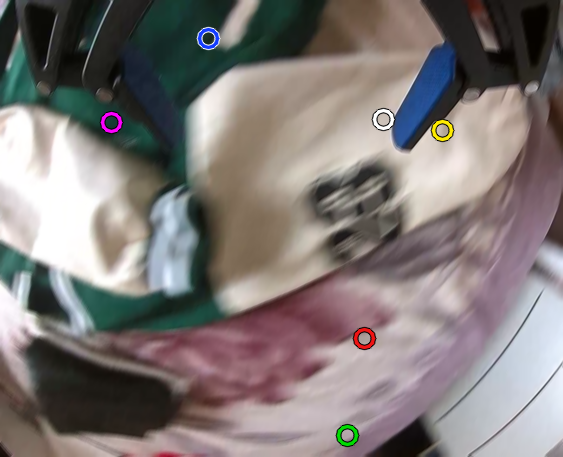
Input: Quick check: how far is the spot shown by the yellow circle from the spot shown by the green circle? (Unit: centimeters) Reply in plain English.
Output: Close to 68.3 cm.
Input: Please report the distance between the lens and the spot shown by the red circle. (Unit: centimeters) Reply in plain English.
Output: Depth: 32.4 cm.
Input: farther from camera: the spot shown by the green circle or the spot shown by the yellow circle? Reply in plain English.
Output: That's the spot shown by the green circle.
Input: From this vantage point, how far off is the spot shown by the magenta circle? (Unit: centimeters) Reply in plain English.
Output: The depth is 18.6 cm.
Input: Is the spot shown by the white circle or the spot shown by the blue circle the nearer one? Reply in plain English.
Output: That would be the spot shown by the blue circle.
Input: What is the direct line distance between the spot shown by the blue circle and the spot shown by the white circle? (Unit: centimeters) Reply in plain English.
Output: Close to 17.9 cm.
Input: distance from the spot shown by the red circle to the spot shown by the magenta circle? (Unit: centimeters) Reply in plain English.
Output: That's roughly 41.1 cm.
